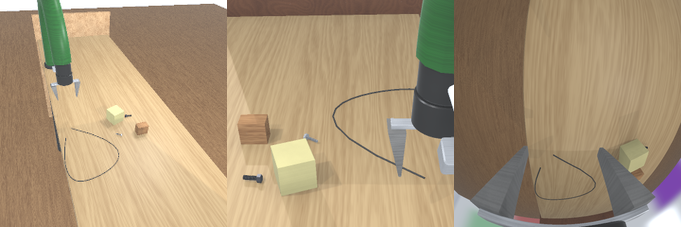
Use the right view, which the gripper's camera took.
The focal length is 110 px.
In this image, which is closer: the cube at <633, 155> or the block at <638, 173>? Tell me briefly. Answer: Looks like the cube.
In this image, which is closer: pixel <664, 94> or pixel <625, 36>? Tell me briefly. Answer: Looks like pixel <625, 36>.
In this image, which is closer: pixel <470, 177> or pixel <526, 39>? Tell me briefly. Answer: Looks like pixel <526, 39>.
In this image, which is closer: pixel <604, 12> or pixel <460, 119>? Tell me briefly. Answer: Looks like pixel <604, 12>.
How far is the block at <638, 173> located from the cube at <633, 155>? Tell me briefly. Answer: About 6.1 inches, straight-line.
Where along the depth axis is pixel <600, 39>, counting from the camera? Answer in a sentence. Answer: Its depth is about 6.0 inches.
